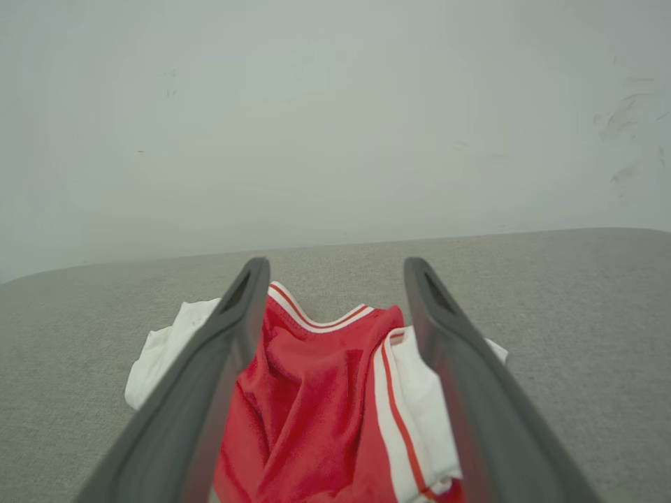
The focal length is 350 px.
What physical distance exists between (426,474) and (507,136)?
21.59 inches

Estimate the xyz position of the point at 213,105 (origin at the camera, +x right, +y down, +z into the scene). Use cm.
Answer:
(-21.5, -26.0, 59.3)

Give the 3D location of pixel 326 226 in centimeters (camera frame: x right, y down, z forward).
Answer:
(-1.7, -5.1, 66.4)

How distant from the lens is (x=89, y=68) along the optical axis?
59.5 cm

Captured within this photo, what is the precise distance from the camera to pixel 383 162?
59.3 centimetres

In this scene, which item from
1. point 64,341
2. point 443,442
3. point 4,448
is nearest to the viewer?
point 443,442

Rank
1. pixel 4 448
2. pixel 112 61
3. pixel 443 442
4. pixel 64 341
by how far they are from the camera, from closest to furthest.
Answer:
pixel 443 442, pixel 4 448, pixel 64 341, pixel 112 61

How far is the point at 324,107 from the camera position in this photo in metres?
0.567

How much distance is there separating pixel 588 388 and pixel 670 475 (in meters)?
0.062

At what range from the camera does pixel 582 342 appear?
261 mm

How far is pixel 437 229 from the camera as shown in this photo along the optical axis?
2.073 feet

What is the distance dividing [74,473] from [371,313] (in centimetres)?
24.8

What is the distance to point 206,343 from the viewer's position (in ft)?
0.246

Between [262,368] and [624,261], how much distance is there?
0.388 m

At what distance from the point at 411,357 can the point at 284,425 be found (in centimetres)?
8.6

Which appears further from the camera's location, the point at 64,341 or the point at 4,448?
the point at 64,341

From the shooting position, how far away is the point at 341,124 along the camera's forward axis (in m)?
0.575

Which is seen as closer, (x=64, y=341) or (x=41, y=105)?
(x=64, y=341)

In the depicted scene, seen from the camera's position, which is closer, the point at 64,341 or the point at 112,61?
the point at 64,341

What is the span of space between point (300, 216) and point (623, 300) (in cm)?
50.3

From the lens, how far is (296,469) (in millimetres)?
169

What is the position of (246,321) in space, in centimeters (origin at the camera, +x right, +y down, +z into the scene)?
(-2.2, 1.7, 8.2)

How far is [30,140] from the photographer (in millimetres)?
677
